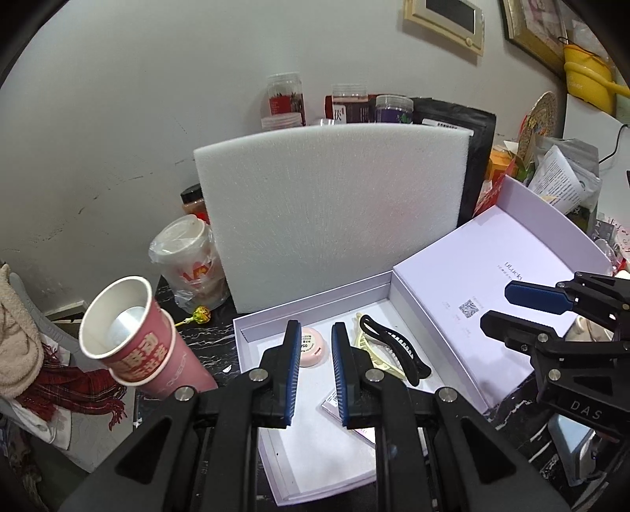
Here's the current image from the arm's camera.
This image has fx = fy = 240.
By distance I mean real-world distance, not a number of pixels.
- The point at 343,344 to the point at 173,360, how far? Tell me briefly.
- Around 16.1 centimetres, point to point.
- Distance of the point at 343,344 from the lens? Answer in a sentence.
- Its depth is about 9.7 centimetres.
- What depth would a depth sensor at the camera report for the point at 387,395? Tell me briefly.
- Somewhere near 6.7 centimetres.
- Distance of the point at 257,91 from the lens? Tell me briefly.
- About 34.0 centimetres.
